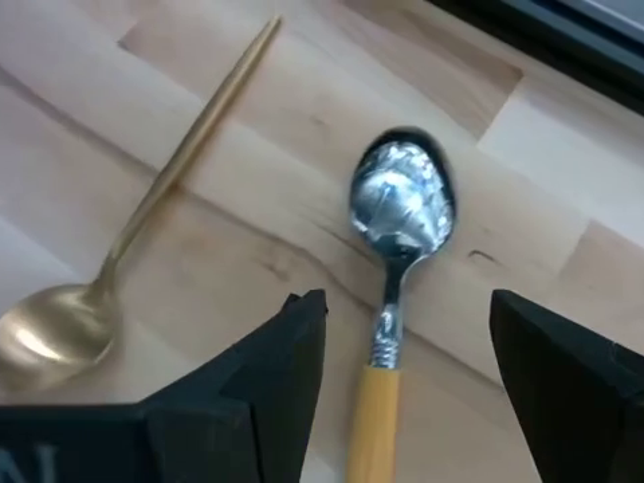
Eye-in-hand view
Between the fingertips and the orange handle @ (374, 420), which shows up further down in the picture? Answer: In the picture, the orange handle @ (374, 420) appears further down.
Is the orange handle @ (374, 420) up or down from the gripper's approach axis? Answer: In the end effector's frame, the vertical direction toward the orange handle @ (374, 420) is down.
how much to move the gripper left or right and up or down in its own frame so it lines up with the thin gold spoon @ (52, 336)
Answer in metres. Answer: You'd move 0.124 metres to the left and 0.030 metres down.
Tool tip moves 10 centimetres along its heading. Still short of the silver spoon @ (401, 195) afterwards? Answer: No
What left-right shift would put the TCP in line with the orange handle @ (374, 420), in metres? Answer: Should be 0.011 metres to the left.
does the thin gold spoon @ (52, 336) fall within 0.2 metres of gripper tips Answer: Yes
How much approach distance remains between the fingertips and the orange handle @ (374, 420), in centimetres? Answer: The orange handle @ (374, 420) is 2.1 centimetres ahead.
